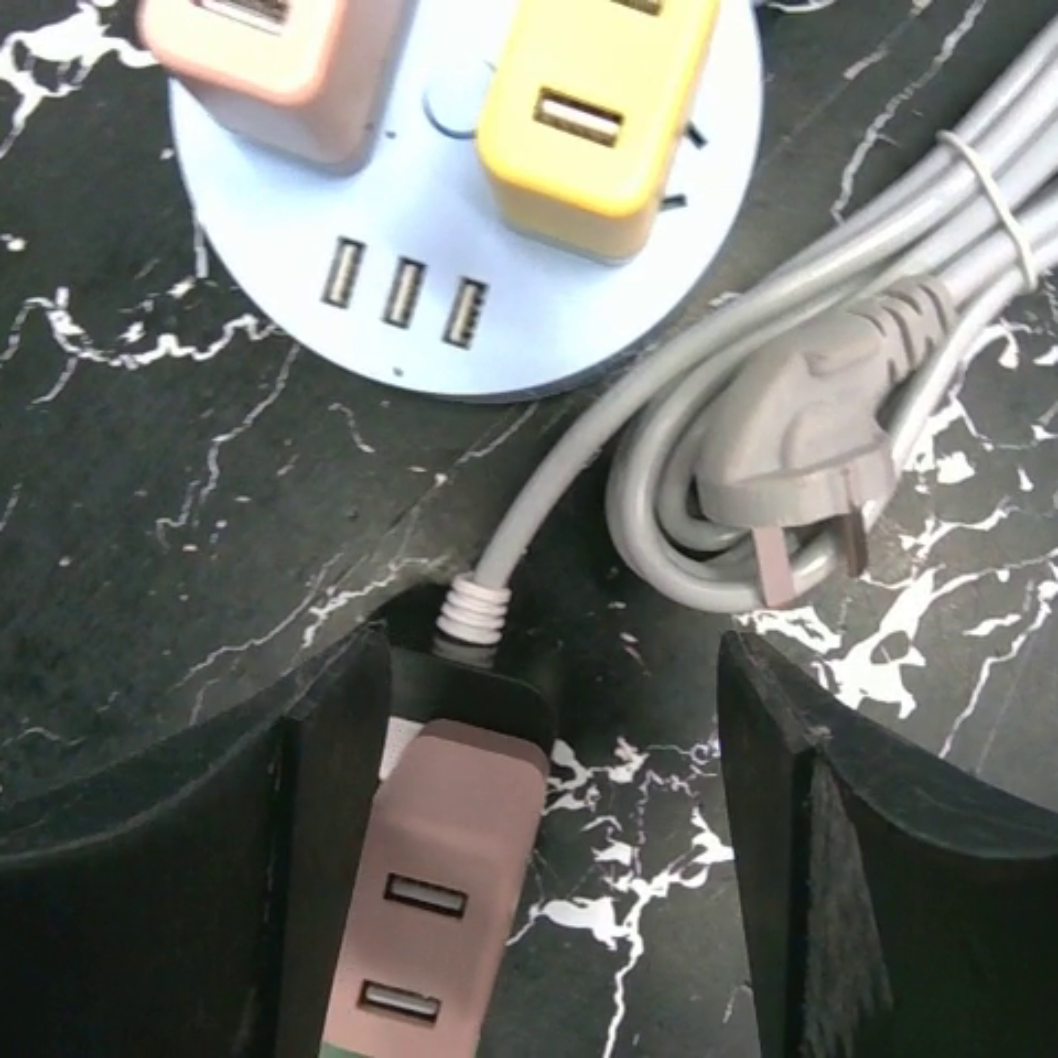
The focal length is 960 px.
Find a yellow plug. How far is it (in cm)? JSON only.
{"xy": [605, 56], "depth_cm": 12.7}
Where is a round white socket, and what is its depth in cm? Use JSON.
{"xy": [371, 254], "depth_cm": 17.6}
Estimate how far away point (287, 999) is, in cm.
9.9
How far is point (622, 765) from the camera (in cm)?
21.7
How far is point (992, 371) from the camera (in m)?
0.204
